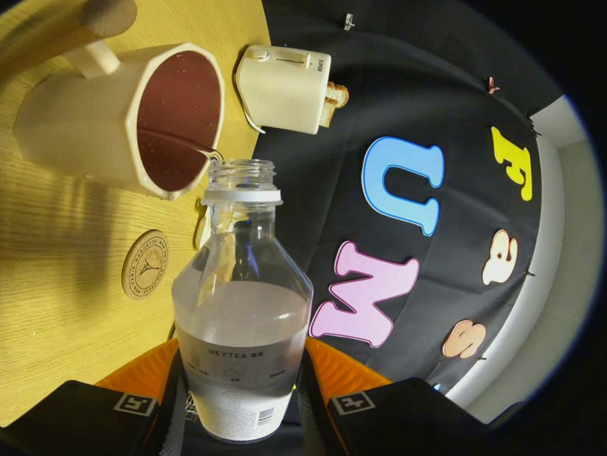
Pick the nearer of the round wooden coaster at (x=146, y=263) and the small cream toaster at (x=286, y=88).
The round wooden coaster
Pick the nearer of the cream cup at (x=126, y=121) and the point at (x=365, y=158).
The cream cup at (x=126, y=121)
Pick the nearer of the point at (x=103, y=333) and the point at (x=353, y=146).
The point at (x=103, y=333)
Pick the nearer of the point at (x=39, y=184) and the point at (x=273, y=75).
The point at (x=39, y=184)
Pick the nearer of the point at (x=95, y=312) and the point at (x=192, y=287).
The point at (x=192, y=287)
